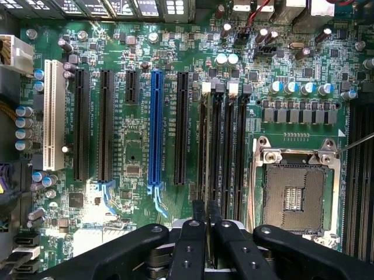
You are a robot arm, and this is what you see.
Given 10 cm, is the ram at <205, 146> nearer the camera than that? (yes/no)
No
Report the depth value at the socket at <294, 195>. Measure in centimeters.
19.0 cm
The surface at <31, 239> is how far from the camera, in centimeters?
18.4 cm
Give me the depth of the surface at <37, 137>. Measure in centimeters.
18.8 cm
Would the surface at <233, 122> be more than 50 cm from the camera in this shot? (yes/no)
No
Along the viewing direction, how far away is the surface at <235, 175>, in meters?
0.188 m
